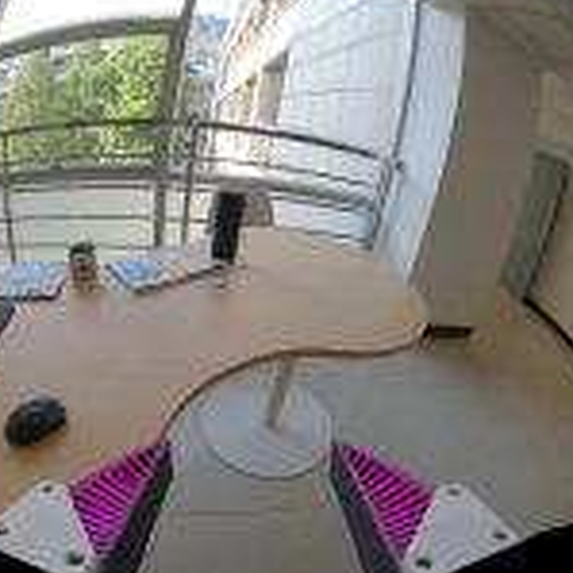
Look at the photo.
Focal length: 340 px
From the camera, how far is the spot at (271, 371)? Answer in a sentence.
The camera sees the spot at (271, 371) at a depth of 166.6 cm.
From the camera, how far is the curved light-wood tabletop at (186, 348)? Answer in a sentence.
The camera sees the curved light-wood tabletop at (186, 348) at a depth of 61.7 cm.
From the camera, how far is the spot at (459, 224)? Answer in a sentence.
The camera sees the spot at (459, 224) at a depth of 198.7 cm.
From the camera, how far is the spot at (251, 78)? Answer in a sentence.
The camera sees the spot at (251, 78) at a depth of 203.7 cm.
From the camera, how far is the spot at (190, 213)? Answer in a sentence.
The camera sees the spot at (190, 213) at a depth of 206.0 cm.
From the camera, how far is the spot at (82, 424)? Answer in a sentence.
The camera sees the spot at (82, 424) at a depth of 40.1 cm.
